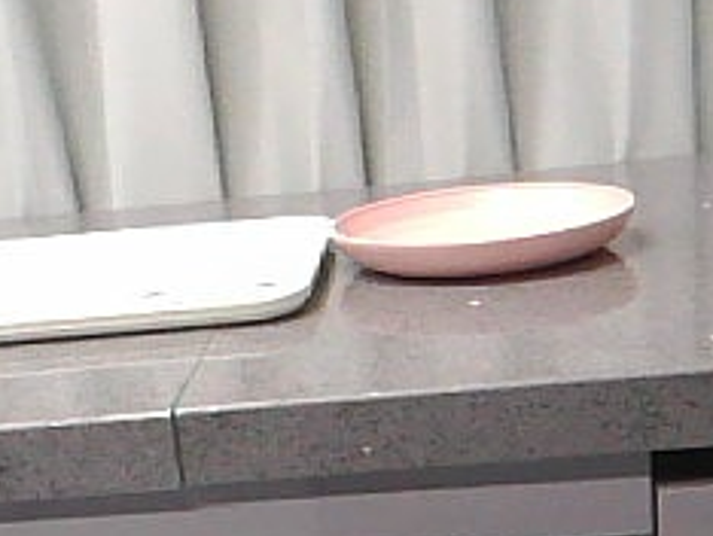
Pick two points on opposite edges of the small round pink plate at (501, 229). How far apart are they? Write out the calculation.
Actual size ≈ 20.0 cm
Edge pixels: (333, 229), (623, 229)
Apparent size = 623 - 333 = 290 px
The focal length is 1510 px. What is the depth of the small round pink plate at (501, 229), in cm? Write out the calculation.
Depth = focal length · actual size / apparent size = 1510 · 20.0 / 290 = 104.1 cm
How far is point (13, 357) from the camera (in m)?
0.877
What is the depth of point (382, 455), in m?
0.738
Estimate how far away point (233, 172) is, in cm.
137.8
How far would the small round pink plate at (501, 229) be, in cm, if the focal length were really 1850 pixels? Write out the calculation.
Depth = focal length · actual size / apparent size = 1850 · 20.0 / 290 = 127.6 cm
